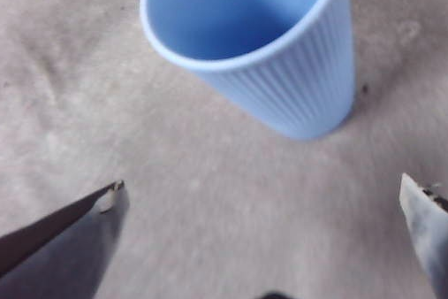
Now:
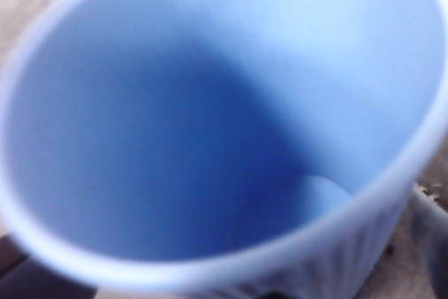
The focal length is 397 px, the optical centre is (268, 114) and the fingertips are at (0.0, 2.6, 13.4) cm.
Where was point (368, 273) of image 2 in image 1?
[351, 102]
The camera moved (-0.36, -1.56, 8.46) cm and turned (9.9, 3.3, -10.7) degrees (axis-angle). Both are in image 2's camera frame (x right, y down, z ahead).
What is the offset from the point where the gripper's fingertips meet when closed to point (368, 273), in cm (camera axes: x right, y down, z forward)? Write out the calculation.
Match in image 1: (351, 102)
Lens distortion: small
With the camera's turn undone = (351, 102) rotated by (-9.9, -3.3, 10.7) degrees = (323, 184)
Disparity in y = 184 - 273 = -89 px
Pixels from centre = 184 - 114 = 70 px
Depth = (focal length * move down - pixels from centre * move ahead) / disparity = (397 * (-1.56) - 70 * 8.46) / (-89) = (-619.32 - 592.2) / (-89) = -1211.52 / (-89) = 13.6 cm
Right of the camera = (x - centre x) * depth / focal length = (368 - 268) * 13.6 / 397 = 3.4 cm
Down from the camera = (y - centre y) * depth / focal length = (273 - 114) * 13.6 / 397 = 5.4 cm
From the fingertips = (right, down, depth) - fingertips = (3.4, 5.4, 13.6) - (0.0, 2.6, 13.4) = (3.4, 2.8, 0.2) cm
Between the fingers? no
